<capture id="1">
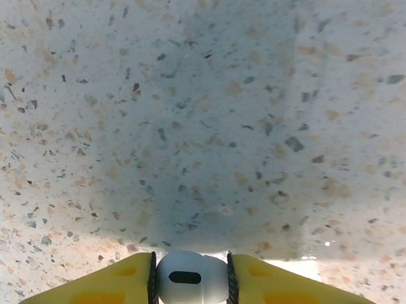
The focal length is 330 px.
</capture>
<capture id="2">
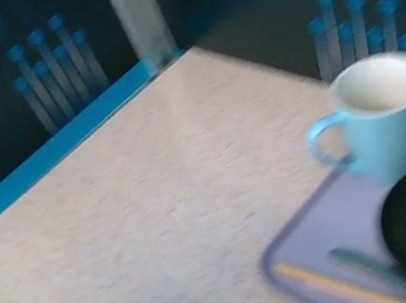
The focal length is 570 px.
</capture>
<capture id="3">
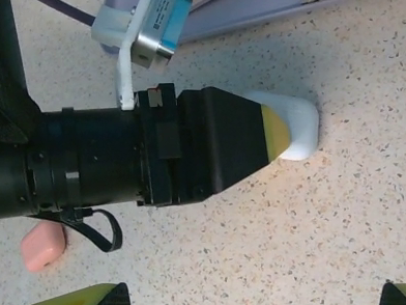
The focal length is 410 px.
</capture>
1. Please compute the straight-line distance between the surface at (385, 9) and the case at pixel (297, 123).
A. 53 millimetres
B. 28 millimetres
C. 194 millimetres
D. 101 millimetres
D
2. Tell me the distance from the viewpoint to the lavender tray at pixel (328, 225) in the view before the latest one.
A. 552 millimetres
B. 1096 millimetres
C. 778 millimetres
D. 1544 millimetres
A
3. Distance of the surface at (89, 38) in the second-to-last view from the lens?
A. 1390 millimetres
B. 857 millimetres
B
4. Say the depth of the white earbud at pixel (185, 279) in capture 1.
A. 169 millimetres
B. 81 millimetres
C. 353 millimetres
B
